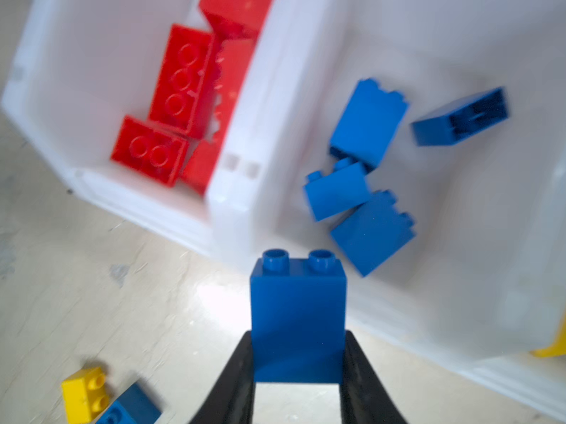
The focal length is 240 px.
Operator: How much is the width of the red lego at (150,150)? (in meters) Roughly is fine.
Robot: 0.03
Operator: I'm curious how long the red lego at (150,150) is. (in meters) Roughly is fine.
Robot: 0.05
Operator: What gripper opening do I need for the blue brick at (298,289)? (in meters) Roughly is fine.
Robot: 0.03
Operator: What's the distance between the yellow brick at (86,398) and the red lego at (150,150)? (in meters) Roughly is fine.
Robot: 0.18
